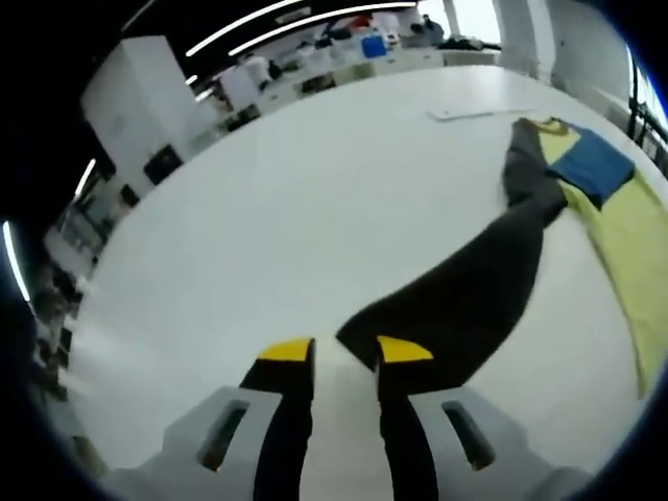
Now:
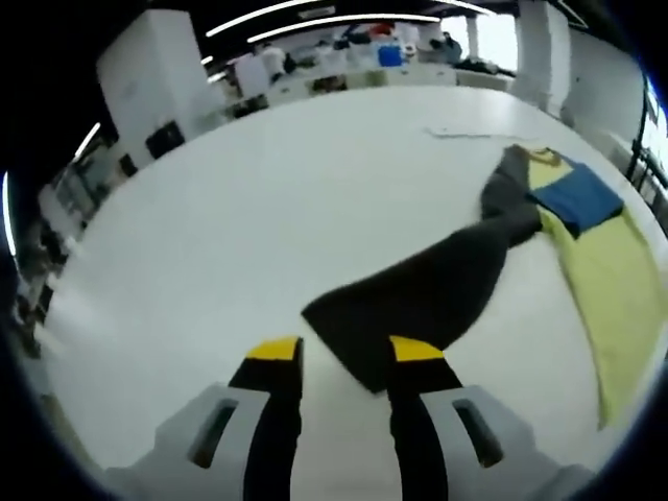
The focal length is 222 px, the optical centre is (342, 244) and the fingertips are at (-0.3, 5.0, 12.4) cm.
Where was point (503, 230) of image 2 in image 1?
[535, 212]
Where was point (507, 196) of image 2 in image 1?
[528, 175]
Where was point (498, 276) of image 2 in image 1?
[538, 261]
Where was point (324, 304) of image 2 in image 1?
[364, 318]
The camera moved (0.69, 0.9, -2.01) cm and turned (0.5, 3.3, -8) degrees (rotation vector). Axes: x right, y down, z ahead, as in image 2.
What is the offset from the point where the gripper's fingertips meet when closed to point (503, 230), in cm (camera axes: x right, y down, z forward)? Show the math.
Same point in image 1: (535, 212)
Lens distortion: too large to triangulate
Estimated depth: about 15.6 cm
Right of the camera: about 14.0 cm
Down from the camera: about -1.3 cm
From the fingertips = (right, down, depth) - fingertips = (14.0, -1.3, 15.6) - (-0.3, 5.0, 12.4) = (14.3, -6.3, 3.2) cm
Between the fingers? no
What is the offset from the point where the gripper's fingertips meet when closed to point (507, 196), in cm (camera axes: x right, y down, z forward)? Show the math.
Same point in image 1: (528, 175)
Lens distortion: too large to triangulate
Estimated depth: about 19.6 cm
Right of the camera: about 18.7 cm
Down from the camera: about -5.5 cm
From the fingertips = (right, down, depth) - fingertips = (18.7, -5.5, 19.6) - (-0.3, 5.0, 12.4) = (19.0, -10.5, 7.2) cm
Between the fingers? no
